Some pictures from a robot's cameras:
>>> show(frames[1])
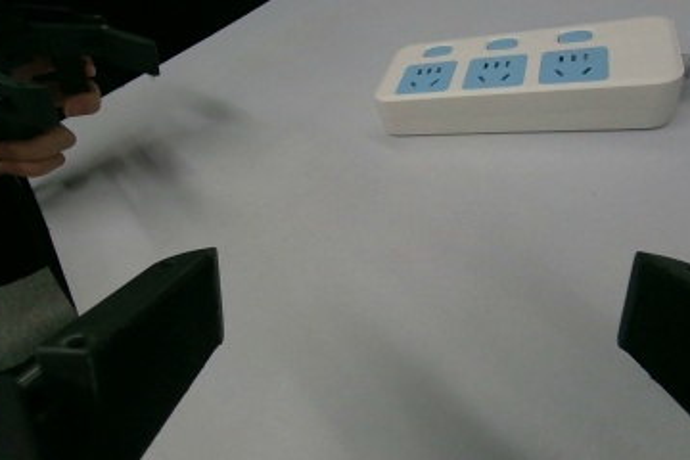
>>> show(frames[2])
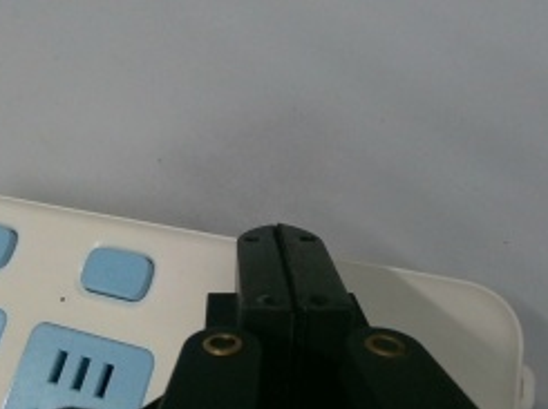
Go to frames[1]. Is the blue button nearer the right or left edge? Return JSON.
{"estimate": "right"}
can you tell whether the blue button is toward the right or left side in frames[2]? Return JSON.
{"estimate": "left"}
